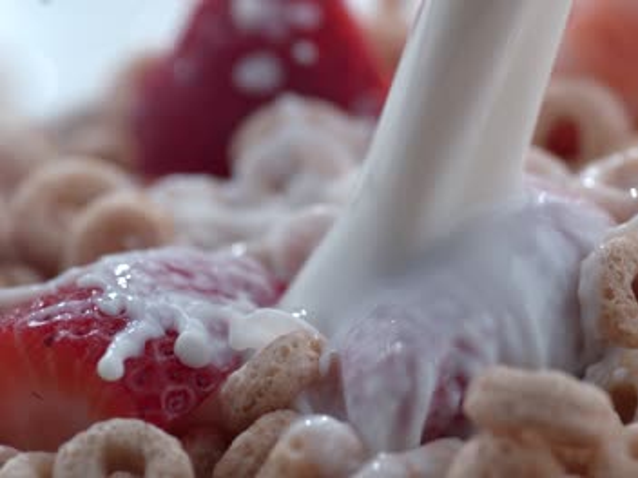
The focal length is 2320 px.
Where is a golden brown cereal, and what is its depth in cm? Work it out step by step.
Position in the image: (541, 406)
Endpoints: (466, 393), (618, 420)
Span in the image = √((618 - 466)² + (420 - 393)²) = 154 px
True span ≈ 1.3 cm
Depth = focal length × true span / span in the image = 2320 × 1.3 / 154 = 19.6 cm
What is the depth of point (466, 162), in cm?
23.9
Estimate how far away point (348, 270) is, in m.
0.24
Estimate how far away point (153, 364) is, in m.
0.23
